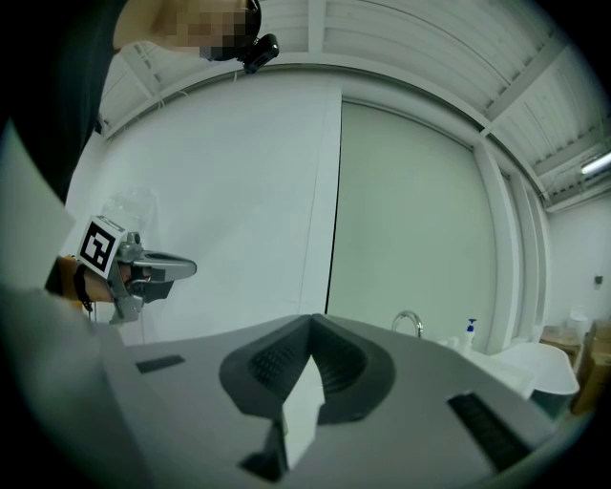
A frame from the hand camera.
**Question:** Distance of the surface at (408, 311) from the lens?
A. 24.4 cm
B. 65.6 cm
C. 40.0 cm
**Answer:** C.

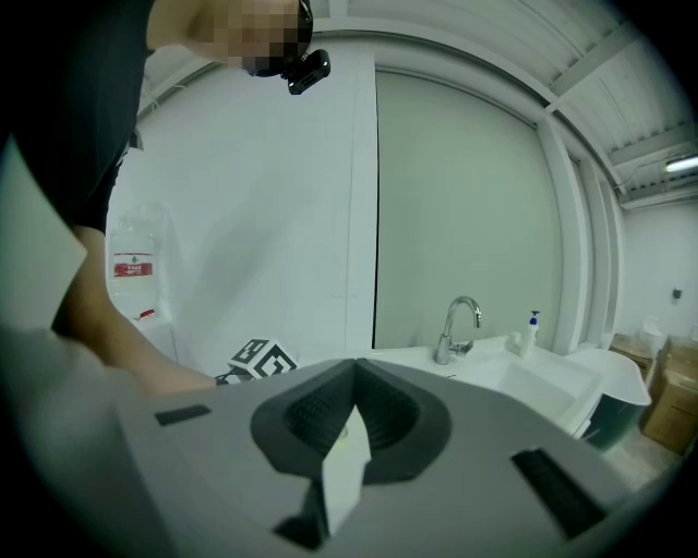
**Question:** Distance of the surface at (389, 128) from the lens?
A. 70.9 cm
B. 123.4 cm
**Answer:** A.

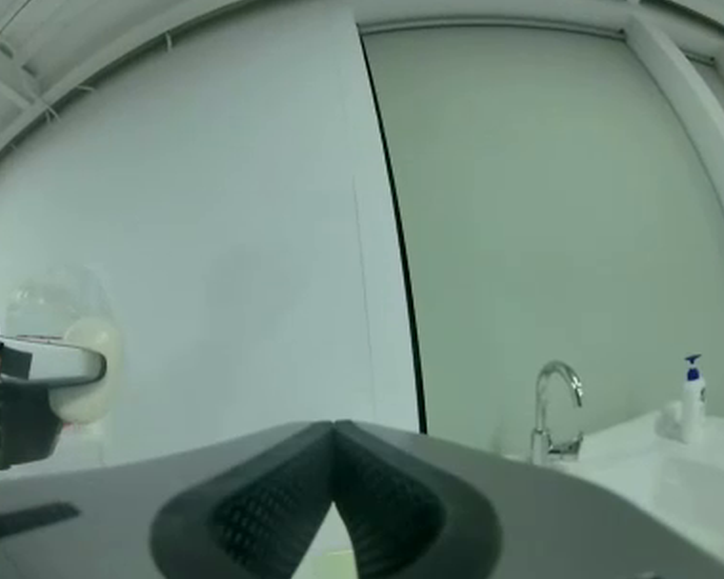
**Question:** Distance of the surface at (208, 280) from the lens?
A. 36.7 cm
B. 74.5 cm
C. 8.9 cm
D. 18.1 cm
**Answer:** B.

